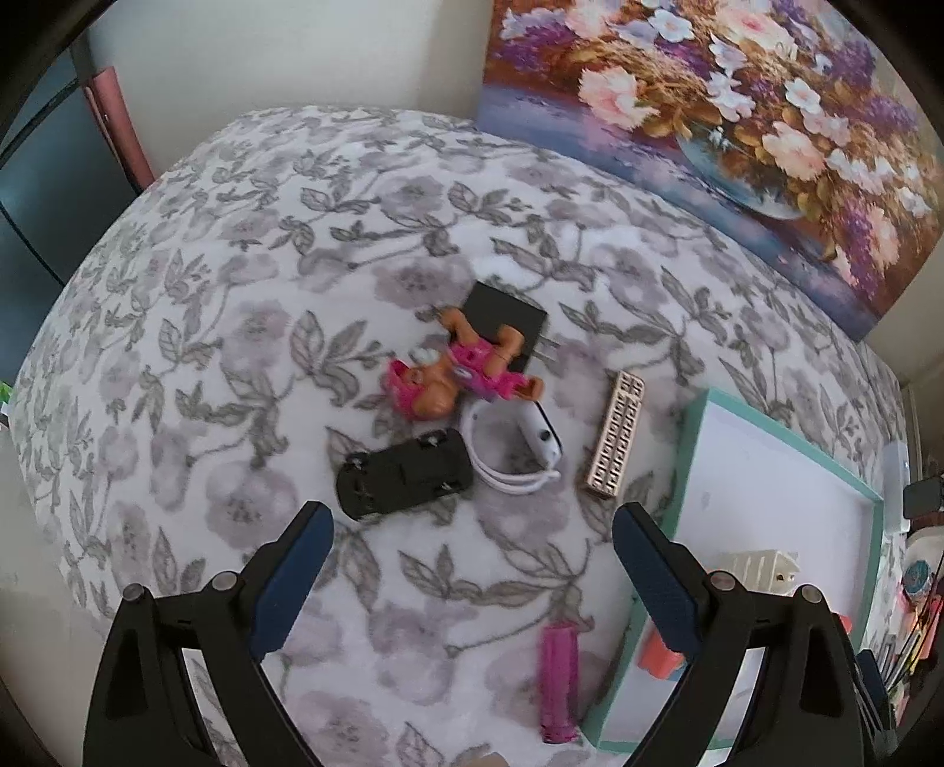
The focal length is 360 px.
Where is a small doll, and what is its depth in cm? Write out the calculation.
Pixel: (424, 392)
Opposite edges: (386, 374), (521, 349)
Apparent size = sqrt((521 - 386)^2 + (374 - 349)^2) = 137 px
Real size ≈ 7.4 cm
Depth = focal length * real size / apparent size = 360 * 7.4 / 137 = 19.4 cm
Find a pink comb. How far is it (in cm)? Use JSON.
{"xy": [559, 640], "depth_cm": 16.4}
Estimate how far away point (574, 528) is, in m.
0.195
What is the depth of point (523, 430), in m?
0.200
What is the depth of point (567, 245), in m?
0.275
